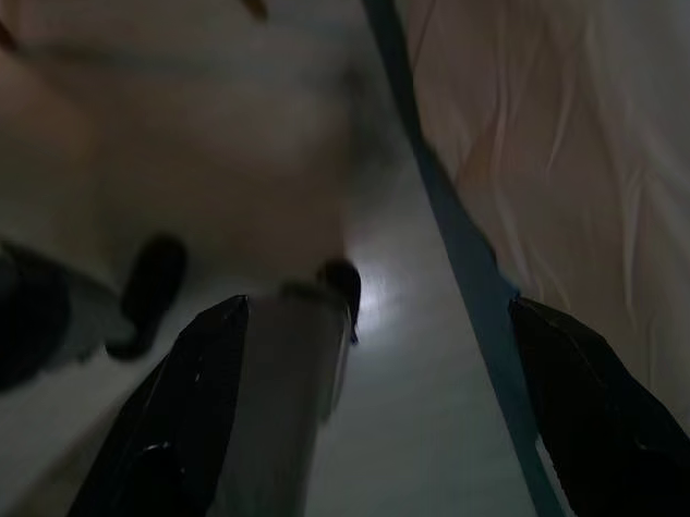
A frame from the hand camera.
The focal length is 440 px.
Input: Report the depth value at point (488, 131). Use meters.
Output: roughly 0.310 m
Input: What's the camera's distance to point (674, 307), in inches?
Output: roughly 9.2 in
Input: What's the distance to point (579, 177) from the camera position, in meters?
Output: roughly 0.257 m
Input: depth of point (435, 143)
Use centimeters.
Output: roughly 38.1 cm
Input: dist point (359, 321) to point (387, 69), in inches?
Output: roughly 14.3 in
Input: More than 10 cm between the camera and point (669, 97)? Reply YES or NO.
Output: YES
